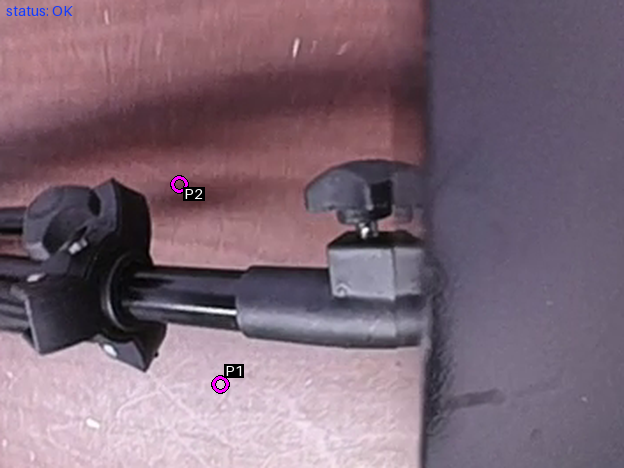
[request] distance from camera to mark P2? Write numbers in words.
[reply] Thirty centimetres
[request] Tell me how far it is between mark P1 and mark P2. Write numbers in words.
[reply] Ten centimetres
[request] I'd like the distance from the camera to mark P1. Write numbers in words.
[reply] Thirty centimetres
